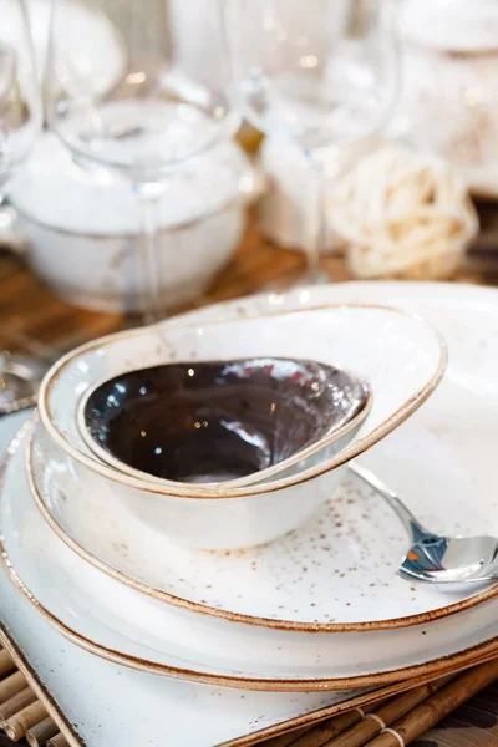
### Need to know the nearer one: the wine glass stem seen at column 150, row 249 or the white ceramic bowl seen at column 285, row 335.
the white ceramic bowl

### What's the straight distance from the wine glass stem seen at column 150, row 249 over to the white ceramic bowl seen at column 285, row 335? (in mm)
about 240 mm

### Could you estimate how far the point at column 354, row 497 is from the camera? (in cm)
about 66.7 cm

